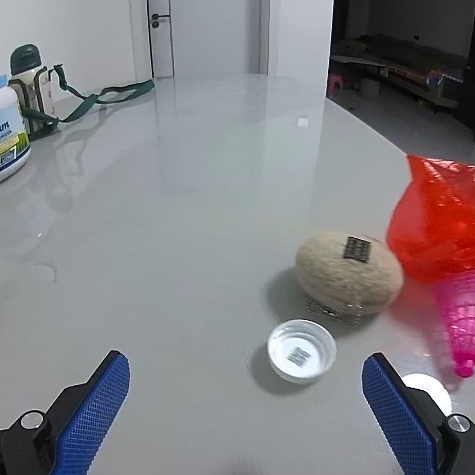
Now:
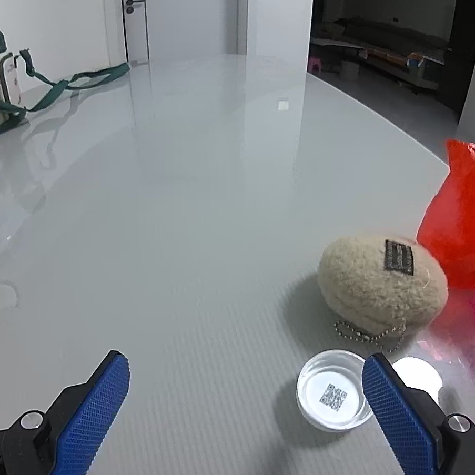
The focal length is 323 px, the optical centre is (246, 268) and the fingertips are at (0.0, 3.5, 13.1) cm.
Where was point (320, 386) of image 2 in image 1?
[288, 348]
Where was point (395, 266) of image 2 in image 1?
[352, 256]
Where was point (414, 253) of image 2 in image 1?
[372, 247]
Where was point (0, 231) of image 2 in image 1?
[32, 226]
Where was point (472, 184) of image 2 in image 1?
[426, 191]
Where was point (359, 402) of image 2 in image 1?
[319, 361]
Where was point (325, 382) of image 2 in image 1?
[293, 345]
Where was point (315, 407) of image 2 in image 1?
[284, 364]
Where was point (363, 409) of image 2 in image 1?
[324, 368]
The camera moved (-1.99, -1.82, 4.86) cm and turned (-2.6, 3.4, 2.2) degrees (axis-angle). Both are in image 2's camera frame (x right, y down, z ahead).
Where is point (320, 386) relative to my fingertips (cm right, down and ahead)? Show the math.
In image 1: (288, 348)
Lens distortion: too large to triangulate
Depth by eye ≈ 14.5 cm
Right of the camera ≈ 3.5 cm
Down from the camera ≈ 5.7 cm
Offset = (right, down, depth) - fingertips = (3.5, 5.7, 14.5) - (0.0, 3.5, 13.1) = (3.5, 2.2, 1.4) cm
Between the fingers? no
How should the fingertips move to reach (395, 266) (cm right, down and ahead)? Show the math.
In image 1: (352, 256)
Lens distortion: too large to triangulate
Depth by eye ≈ 14.9 cm
Right of the camera ≈ 7.4 cm
Down from the camera ≈ -0.1 cm
Offset = (right, down, depth) - fingertips = (7.4, -0.1, 14.9) - (0.0, 3.5, 13.1) = (7.4, -3.6, 1.8) cm
Between the fingers? no
